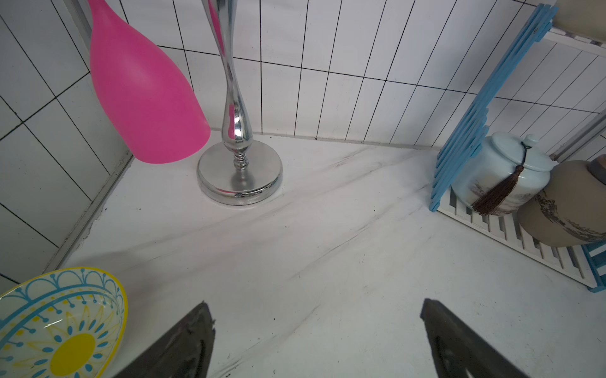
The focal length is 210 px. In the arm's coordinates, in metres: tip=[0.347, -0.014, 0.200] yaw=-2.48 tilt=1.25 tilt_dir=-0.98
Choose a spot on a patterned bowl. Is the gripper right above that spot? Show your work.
Patterned bowl: pixel (64, 312)
Going straight down, the gripper lands at: (279, 367)
Error right in the image ~ -0.227 m
Error up in the image ~ 0.039 m
Image right, in the arm's axes = (cos(yaw), sin(yaw)) = (cos(-2.48), sin(-2.48)) = (-0.789, -0.614)
Image up, in the arm's axes = (-sin(yaw), cos(yaw)) = (0.614, -0.789)
Move = error right * image right + error up * image up = -0.227 * (-0.789, -0.614) + 0.039 * (0.614, -0.789) = (0.203, 0.109) m
Goal = tip + move = (0.347, -0.014) + (0.203, 0.109) = (0.550, 0.095) m
Distance to move = sqrt(0.203**2 + 0.109**2) = 0.230 m
Lined up (within 0.02 m)? 0.230 >= 0.02, so no
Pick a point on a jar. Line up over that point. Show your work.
Jar: pixel (491, 167)
Going straight down, the gripper lands at: (279, 367)
Error right in the image ~ 0.351 m
Error up in the image ~ 0.265 m
Image right, in the arm's axes = (cos(yaw), sin(yaw)) = (cos(-2.48), sin(-2.48)) = (-0.789, -0.614)
Image up, in the arm's axes = (-sin(yaw), cos(yaw)) = (0.614, -0.789)
Move = error right * image right + error up * image up = 0.351 * (-0.789, -0.614) + 0.265 * (0.614, -0.789) = (-0.114, -0.425) m
Goal = tip + move = (0.347, -0.014) + (-0.114, -0.425) = (0.233, -0.439) m
Distance to move = sqrt((-0.114)**2 + (-0.425)**2) = 0.440 m
Lined up already (within 0.02 m)? 0.440 >= 0.02, so no
